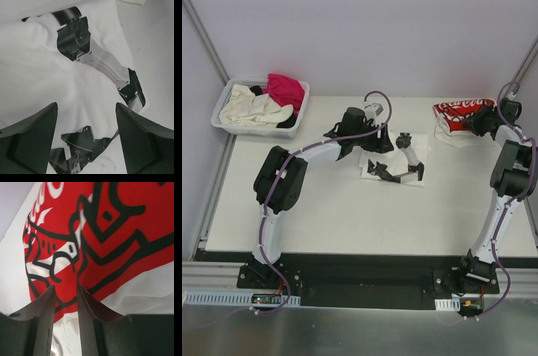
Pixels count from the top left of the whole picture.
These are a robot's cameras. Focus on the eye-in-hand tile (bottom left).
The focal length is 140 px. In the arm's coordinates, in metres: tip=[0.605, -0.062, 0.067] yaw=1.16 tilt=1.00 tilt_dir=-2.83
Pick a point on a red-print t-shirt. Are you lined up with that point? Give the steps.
Red-print t-shirt: pixel (125, 226)
Going straight down, the gripper lands at: (79, 283)
Gap right in the picture ~ 0.052 m
Gap up in the picture ~ 0.060 m
Picture right, in the arm's axes = (cos(yaw), sin(yaw)) = (cos(1.16), sin(1.16)) = (0.399, 0.917)
Picture up, in the arm's axes = (-sin(yaw), cos(yaw)) = (-0.917, 0.399)
Move = gap right * picture right + gap up * picture up = 0.052 * (0.399, 0.917) + 0.060 * (-0.917, 0.399) = (-0.034, 0.072) m
New position = tip + move = (0.605, -0.062) + (-0.034, 0.072) = (0.571, 0.010) m
Length of the move = sqrt((-0.034)**2 + 0.072**2) = 0.080 m
Lined up (within 0.02 m)? 0.080 >= 0.02, so no
